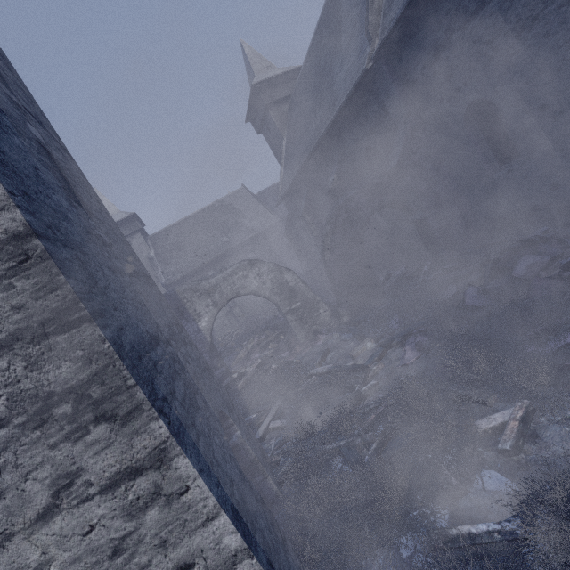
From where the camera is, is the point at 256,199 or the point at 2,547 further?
the point at 256,199

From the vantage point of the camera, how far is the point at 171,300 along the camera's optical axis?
10188 mm

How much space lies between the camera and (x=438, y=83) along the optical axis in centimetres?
834

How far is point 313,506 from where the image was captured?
3.79m

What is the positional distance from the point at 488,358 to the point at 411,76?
8.97 metres

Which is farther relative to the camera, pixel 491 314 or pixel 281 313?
pixel 281 313

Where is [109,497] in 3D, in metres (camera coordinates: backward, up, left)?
(-1.78, -1.32, 1.09)

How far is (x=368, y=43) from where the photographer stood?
941 centimetres

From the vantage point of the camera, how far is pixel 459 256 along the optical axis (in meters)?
9.46

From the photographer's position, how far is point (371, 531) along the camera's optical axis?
322 centimetres

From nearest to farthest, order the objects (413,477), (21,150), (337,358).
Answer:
(21,150) → (413,477) → (337,358)

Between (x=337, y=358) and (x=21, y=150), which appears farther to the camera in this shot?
(x=337, y=358)

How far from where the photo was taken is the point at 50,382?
5.69 feet

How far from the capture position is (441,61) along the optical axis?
7.98 m

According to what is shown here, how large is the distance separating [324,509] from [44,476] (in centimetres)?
328

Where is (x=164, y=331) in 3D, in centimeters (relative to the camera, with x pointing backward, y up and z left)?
(-346, -57, 146)

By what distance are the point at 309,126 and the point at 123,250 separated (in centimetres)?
1466

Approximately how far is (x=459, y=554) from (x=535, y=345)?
2840 mm

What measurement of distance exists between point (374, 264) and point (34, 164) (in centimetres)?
1272

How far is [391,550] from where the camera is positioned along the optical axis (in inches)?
116

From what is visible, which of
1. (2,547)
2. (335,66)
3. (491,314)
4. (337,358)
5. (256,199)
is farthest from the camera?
(256,199)

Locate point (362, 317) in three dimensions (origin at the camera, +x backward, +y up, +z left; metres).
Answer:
(-9.47, -1.08, -2.59)

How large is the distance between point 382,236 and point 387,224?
2.57ft
